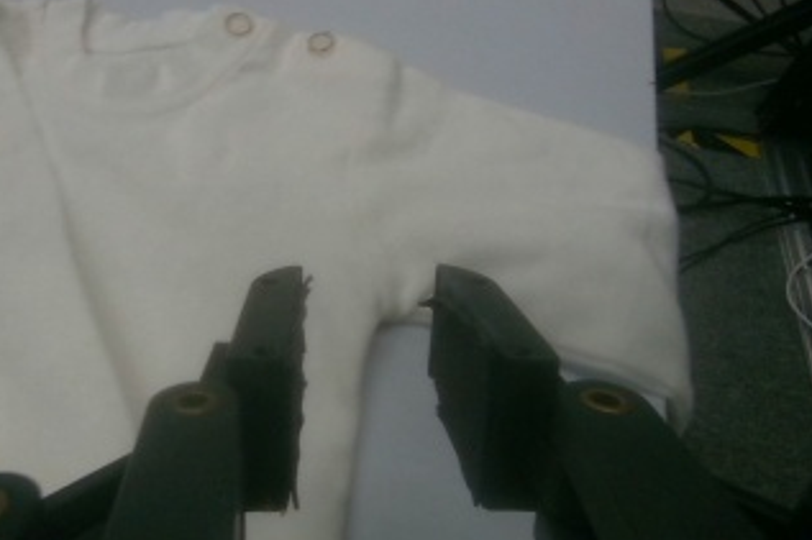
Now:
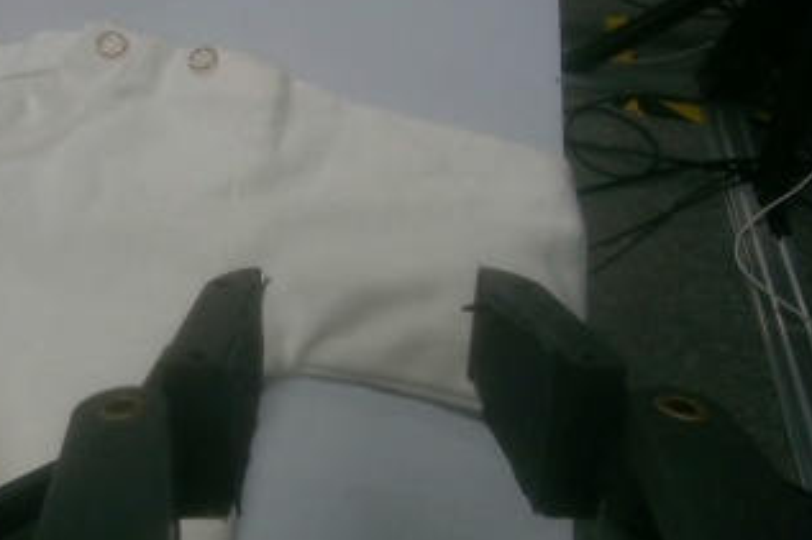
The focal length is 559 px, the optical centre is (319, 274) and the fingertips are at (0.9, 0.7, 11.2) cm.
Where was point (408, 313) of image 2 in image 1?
[514, 274]
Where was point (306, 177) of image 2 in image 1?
[416, 152]
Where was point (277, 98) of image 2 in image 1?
[390, 81]
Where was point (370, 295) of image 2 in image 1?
[477, 257]
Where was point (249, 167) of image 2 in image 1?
[364, 140]
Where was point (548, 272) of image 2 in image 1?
[645, 250]
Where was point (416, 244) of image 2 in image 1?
[519, 217]
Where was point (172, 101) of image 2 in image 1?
[293, 77]
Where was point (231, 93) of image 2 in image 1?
[347, 74]
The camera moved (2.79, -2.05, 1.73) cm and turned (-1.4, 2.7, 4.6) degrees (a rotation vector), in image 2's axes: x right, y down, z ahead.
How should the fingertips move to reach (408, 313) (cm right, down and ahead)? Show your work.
In image 1: (514, 274)
Lens distortion: small
With the camera's turn undone = (514, 274) rotated by (1.4, -2.7, -4.6) degrees = (484, 246)
Shift in x = 484 - 408 = 76 px
Pixels from centre = 484 - 319 = 165 px
Depth = (focal length × move right - pixels from centre × move ahead) / shift = (559 × 2.79 - 165 × 1.73) / 76 = (1559.61 - 285.45) / 76 = 1274.16 / 76 = 16.8 cm
Right of the camera = (x - centre x) × depth / focal length = (408 - 319) × 16.8 / 559 = 2.7 cm
Down from the camera = (y - centre y) × depth / focal length = (313 - 274) × 16.8 / 559 = 1.2 cm
From the fingertips = (right, down, depth) - fingertips = (2.7, 1.2, 16.8) - (0.9, 0.7, 11.2) = (1.8, 0.5, 5.6) cm
Between the fingers? no
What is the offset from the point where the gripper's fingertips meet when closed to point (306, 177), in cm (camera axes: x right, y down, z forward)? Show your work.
In image 1: (416, 152)
Lens distortion: small
With the camera's turn undone = (416, 152) rotated by (1.4, -2.7, -4.6) degrees = (379, 132)
Shift in x = 379 - 306 = 73 px
Pixels from centre = 379 - 319 = 60 px
Depth = (focal length × move right - pixels from centre × move ahead) / shift = (559 × 2.79 - 60 × 1.73) / 73 = (1559.61 - 103.8) / 73 = 1455.81 / 73 = 19.9 cm
Right of the camera = (x - centre x) × depth / focal length = (306 - 319) × 19.9 / 559 = -0.5 cm
Down from the camera = (y - centre y) × depth / focal length = (177 - 274) × 19.9 / 559 = -3.5 cm
From the fingertips = (right, down, depth) - fingertips = (-0.5, -3.5, 19.9) - (0.9, 0.7, 11.2) = (-1.4, -4.2, 8.7) cm
Between the fingers? no
